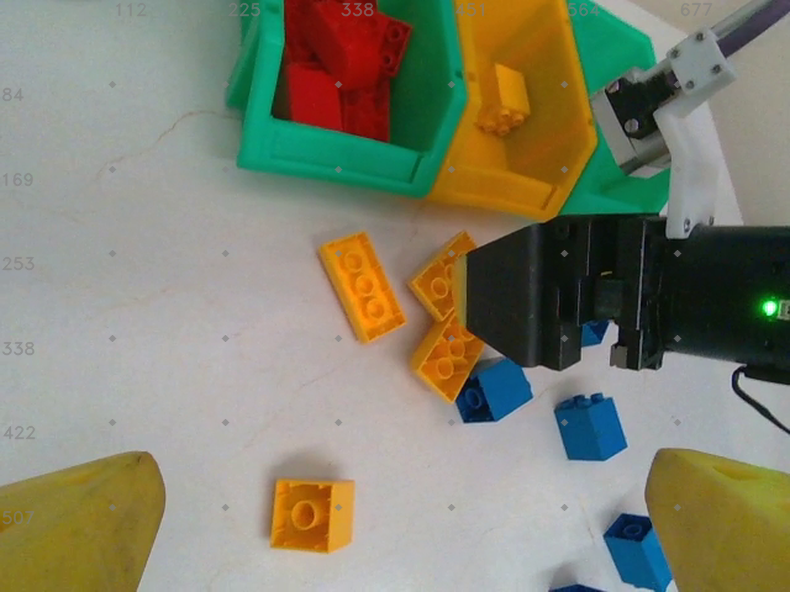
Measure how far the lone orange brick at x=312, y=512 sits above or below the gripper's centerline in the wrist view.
down: 12.9 cm
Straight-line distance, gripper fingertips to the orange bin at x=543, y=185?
30.5 cm
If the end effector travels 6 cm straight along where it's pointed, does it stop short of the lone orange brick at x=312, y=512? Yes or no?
yes
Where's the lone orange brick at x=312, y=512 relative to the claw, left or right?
left
